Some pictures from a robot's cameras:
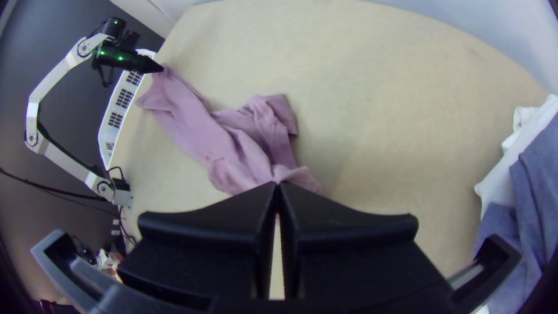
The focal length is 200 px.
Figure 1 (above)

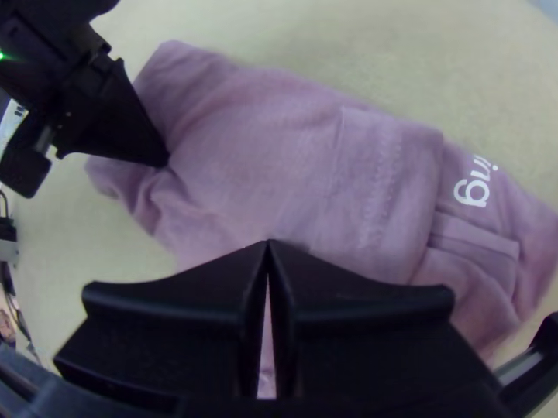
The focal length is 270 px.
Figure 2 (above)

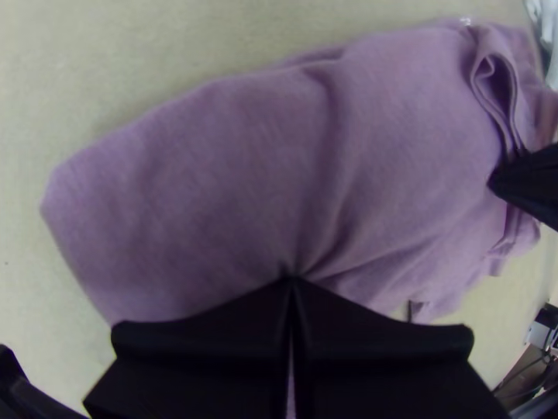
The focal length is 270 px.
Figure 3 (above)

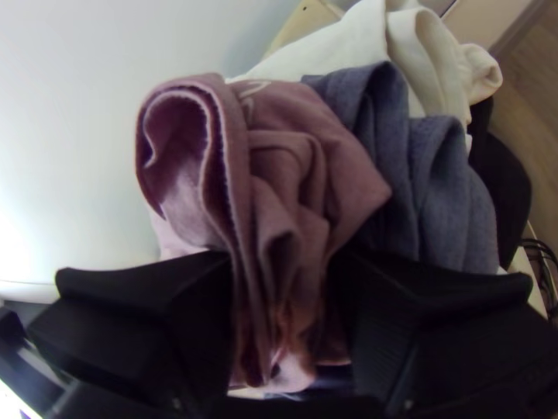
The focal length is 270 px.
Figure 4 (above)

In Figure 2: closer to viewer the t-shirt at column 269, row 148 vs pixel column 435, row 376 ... Pixel column 435, row 376.
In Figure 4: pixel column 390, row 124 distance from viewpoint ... 88 millimetres.
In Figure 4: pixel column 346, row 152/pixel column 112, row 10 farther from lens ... Pixel column 112, row 10.
